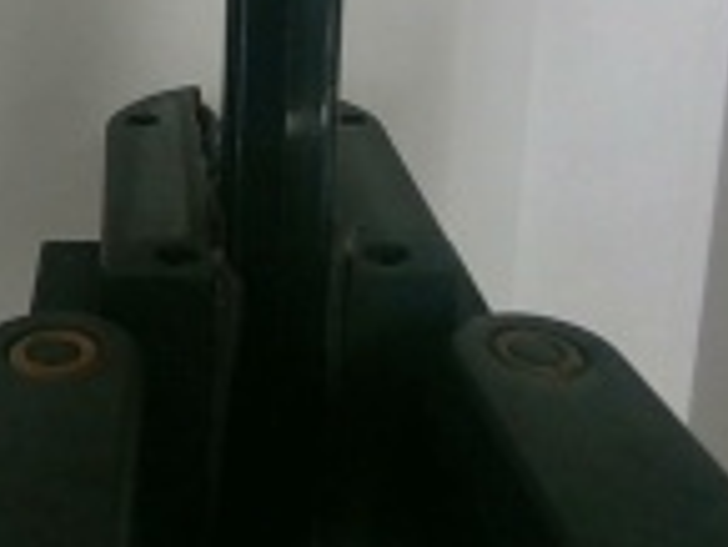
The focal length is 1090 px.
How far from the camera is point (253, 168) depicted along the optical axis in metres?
0.080

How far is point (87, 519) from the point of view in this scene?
0.196 feet

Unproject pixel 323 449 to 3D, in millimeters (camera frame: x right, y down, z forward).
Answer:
(-3, 13, 85)

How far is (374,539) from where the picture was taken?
0.285 ft

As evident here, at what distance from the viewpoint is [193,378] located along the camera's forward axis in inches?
3.11

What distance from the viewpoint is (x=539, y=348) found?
80mm

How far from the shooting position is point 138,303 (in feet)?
0.256

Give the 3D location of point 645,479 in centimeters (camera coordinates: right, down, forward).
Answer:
(1.5, 1.1, 6.8)

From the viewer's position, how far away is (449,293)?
0.083 m

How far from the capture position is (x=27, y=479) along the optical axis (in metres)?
0.062

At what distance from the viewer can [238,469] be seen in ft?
0.277
